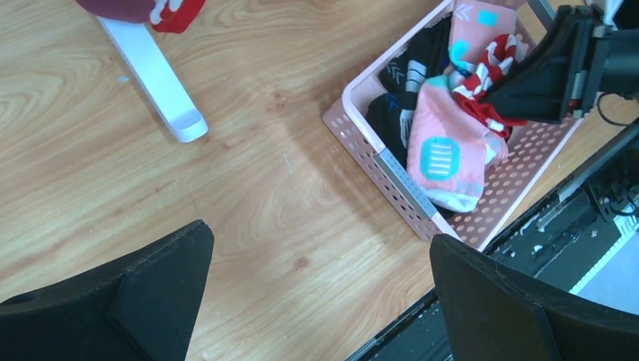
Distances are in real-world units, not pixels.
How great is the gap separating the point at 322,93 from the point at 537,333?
0.379 meters

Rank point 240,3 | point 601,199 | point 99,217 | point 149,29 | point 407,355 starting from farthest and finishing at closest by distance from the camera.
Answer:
point 601,199 → point 407,355 → point 240,3 → point 149,29 → point 99,217

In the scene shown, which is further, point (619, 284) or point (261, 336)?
point (619, 284)

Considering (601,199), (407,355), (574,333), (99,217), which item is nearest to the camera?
(574,333)

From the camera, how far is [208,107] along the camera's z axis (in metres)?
0.385

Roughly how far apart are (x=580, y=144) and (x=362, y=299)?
1.345ft

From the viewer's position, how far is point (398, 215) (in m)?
0.449

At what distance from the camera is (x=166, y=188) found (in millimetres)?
364

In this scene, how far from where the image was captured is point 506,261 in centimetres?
49.9

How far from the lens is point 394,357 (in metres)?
0.429

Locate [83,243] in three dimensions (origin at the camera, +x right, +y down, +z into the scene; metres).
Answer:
(-0.207, 0.055, 0.336)

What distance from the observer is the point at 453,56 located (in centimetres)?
43.1

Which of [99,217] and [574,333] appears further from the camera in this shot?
[99,217]

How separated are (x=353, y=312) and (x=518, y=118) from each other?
0.265m

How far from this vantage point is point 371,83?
1.472ft

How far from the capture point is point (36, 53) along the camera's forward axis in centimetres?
33.8

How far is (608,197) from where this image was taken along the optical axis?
0.568 m

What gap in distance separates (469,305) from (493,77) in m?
0.355

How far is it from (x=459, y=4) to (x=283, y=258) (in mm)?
336

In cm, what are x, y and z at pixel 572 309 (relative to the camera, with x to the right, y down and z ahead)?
(5.0, 2.5, 7.5)

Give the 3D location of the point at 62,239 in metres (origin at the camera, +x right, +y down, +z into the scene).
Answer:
(-0.222, 0.051, 0.331)

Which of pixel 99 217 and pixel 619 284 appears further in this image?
pixel 619 284

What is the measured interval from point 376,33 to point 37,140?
14.35 inches
